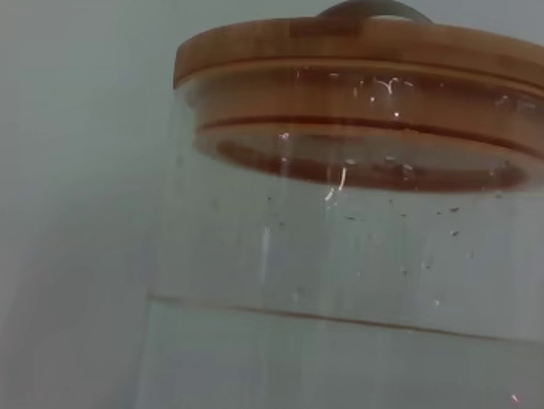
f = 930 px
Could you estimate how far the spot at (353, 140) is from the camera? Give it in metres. Roughly 0.286 metres.
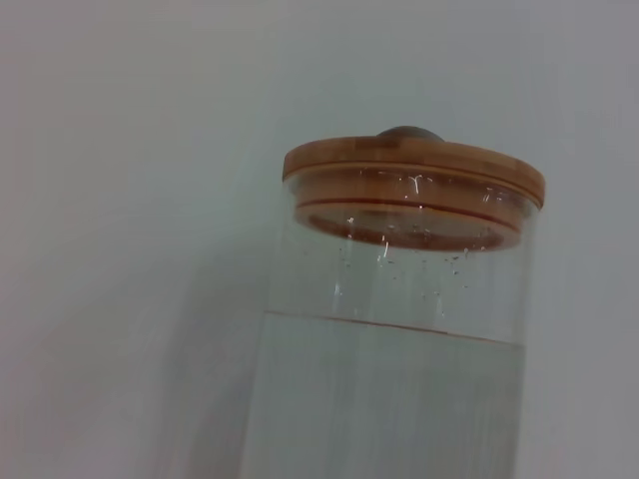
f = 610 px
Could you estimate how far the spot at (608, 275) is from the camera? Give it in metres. Roughly 0.553 metres.
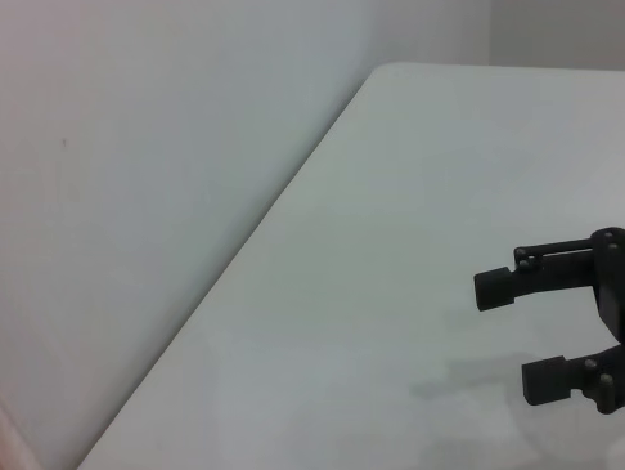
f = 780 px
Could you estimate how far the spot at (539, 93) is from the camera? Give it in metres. Roughly 0.681 metres.
